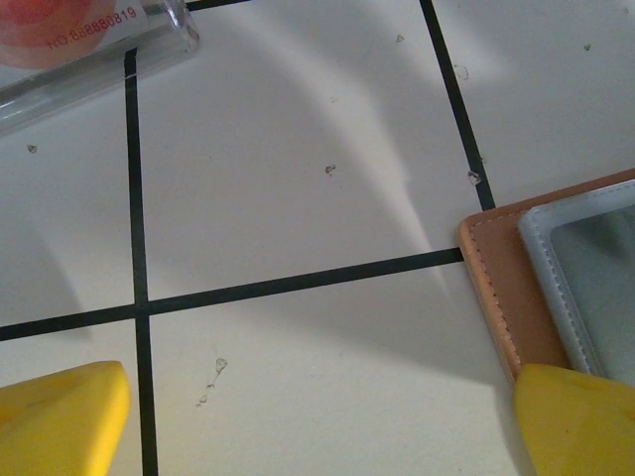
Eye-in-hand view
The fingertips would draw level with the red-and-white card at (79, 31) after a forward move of 0.06 metres.
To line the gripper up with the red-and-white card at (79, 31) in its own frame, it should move 0.07 metres left and 0.08 metres up.
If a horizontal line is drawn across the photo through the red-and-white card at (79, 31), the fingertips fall below it.
